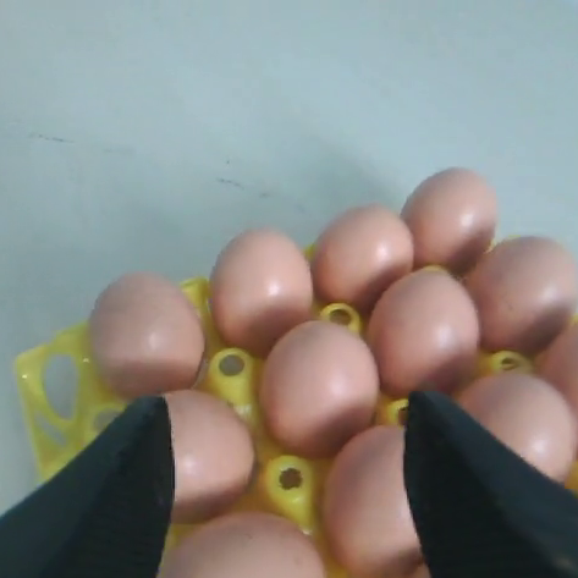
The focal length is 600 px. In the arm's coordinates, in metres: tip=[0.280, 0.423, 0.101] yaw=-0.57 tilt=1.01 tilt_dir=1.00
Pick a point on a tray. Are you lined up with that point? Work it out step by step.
Tray: at (50, 385)
Spot straight below the gripper: (277, 530)
Error right in the picture: about -0.097 m
Error up in the picture: about 0.071 m
Picture right, in the arm's axes = (cos(yaw), sin(yaw)) = (cos(-0.57), sin(-0.57)) = (0.842, -0.540)
Picture up, in the arm's axes = (-sin(yaw), cos(yaw)) = (0.540, 0.842)
Move = error right * picture right + error up * picture up = -0.097 * (0.842, -0.540) + 0.071 * (0.540, 0.842) = (-0.043, 0.112) m
Goal = tip + move = (0.280, 0.423) + (-0.043, 0.112) = (0.237, 0.535) m
Distance to move = sqrt((-0.043)^2 + 0.112^2) = 0.120 m
Lined up (within 0.02 m)? 0.120 >= 0.02, so no
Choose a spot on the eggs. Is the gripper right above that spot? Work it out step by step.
Eggs: at (318, 385)
Spot straight below the gripper: (277, 530)
Error right in the picture: about 0.014 m
Error up in the picture: about 0.046 m
Picture right, in the arm's axes = (cos(yaw), sin(yaw)) = (cos(-0.57), sin(-0.57)) = (0.842, -0.540)
Picture up, in the arm's axes = (-sin(yaw), cos(yaw)) = (0.540, 0.842)
Move = error right * picture right + error up * picture up = 0.014 * (0.842, -0.540) + 0.046 * (0.540, 0.842) = (0.037, 0.031) m
Goal = tip + move = (0.280, 0.423) + (0.037, 0.031) = (0.317, 0.454) m
Distance to move = sqrt(0.037^2 + 0.031^2) = 0.048 m
Lined up (within 0.02 m)? 0.048 >= 0.02, so no
